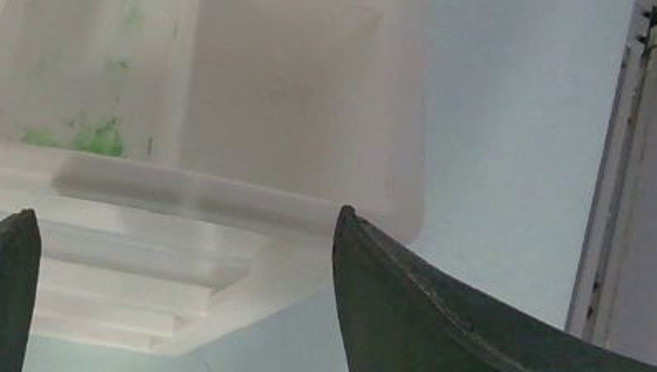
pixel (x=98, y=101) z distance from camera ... 19.7 centimeters
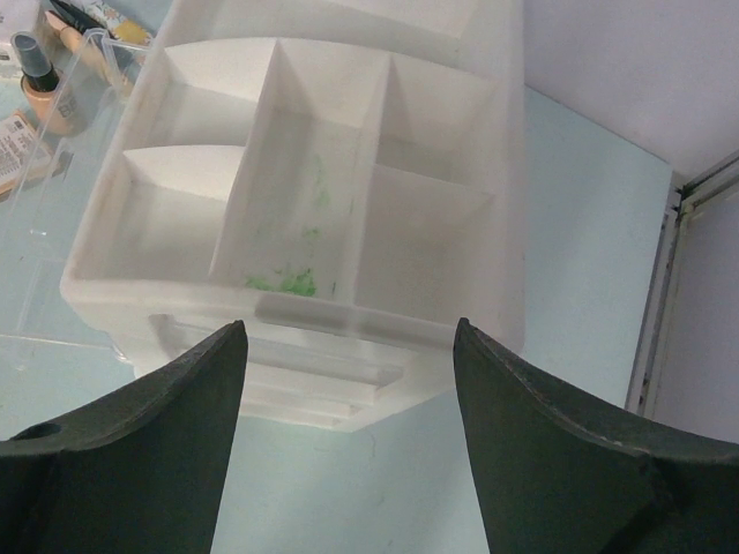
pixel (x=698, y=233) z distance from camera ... 61.7 centimeters
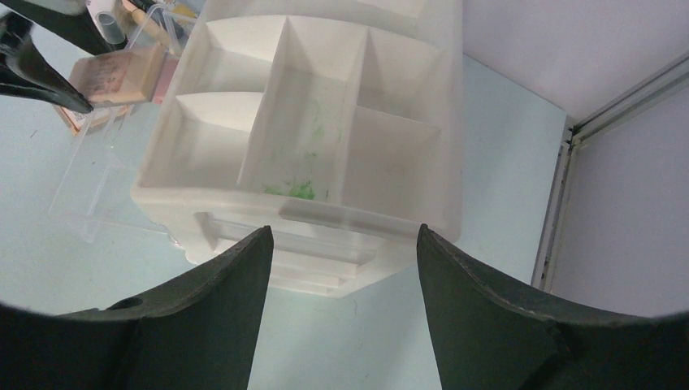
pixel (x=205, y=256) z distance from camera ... 26.8 centimeters
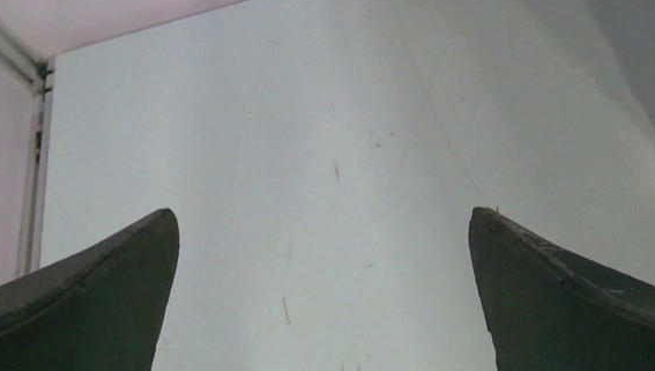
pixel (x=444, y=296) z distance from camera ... 43.1 centimeters
